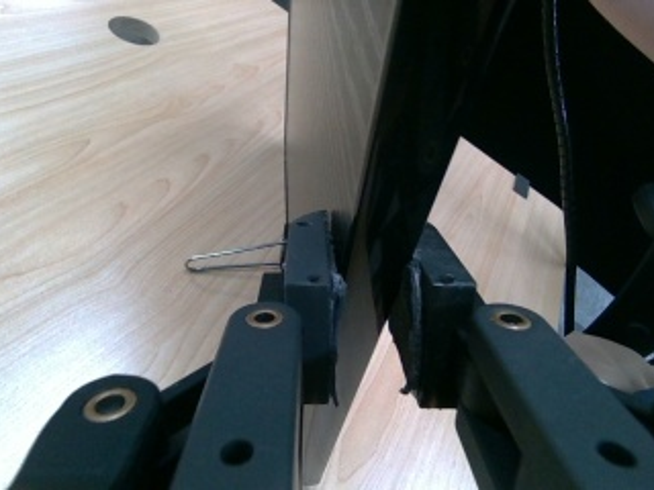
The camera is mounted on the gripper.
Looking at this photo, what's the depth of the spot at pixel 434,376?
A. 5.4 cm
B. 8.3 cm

B

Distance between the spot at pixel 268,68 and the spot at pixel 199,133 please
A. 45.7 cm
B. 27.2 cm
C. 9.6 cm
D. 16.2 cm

D

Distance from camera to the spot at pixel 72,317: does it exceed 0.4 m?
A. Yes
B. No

B

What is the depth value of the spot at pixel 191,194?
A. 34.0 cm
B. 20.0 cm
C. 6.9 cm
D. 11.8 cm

A

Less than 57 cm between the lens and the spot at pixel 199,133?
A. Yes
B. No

A

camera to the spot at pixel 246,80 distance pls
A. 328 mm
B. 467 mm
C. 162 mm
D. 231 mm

B

